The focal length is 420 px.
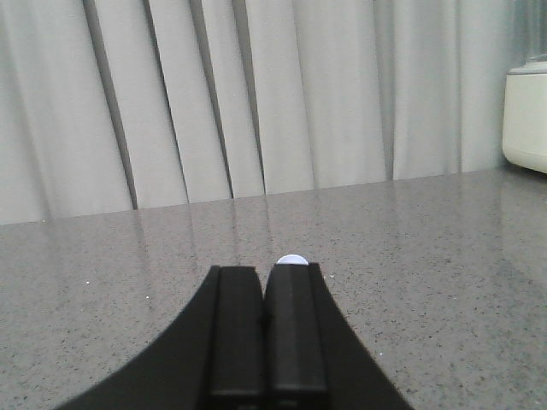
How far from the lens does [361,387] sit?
0.068 meters

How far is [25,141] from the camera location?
771 millimetres

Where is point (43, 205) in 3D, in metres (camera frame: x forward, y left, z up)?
(0.794, 0.406, -0.032)

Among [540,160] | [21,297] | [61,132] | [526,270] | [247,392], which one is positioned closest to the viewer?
[247,392]

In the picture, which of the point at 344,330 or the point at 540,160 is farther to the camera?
the point at 540,160

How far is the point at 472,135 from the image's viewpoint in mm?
754

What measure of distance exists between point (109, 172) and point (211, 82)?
9.59 inches

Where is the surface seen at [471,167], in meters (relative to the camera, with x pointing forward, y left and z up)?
(0.768, -0.377, 0.037)

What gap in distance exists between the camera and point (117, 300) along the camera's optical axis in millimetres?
452

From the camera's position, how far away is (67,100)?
0.738 meters

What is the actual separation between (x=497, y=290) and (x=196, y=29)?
1.902 ft

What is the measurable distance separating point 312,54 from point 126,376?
2.400 feet

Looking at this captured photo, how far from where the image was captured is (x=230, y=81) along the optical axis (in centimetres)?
71.6

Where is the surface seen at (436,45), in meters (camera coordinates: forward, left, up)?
(0.730, -0.298, 0.244)

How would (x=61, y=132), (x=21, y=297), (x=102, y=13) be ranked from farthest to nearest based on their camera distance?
1. (x=61, y=132)
2. (x=102, y=13)
3. (x=21, y=297)

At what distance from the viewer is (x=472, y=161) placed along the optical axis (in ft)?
2.513

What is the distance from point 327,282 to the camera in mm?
434

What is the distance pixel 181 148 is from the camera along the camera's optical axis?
0.744 meters

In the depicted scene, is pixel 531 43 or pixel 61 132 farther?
pixel 61 132

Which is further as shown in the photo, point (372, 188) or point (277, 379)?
point (372, 188)

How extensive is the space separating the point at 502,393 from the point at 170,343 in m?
0.276

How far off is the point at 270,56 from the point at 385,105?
223mm

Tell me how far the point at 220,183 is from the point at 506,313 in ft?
1.679
